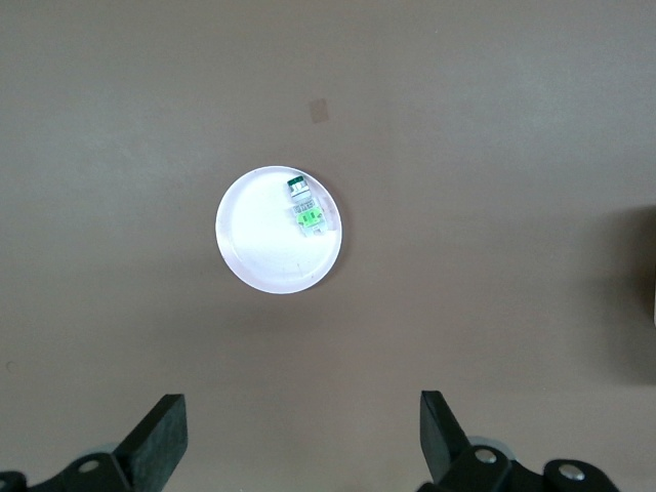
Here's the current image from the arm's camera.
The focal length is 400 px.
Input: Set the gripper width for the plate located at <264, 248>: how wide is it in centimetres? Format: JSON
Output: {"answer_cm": 18.4}
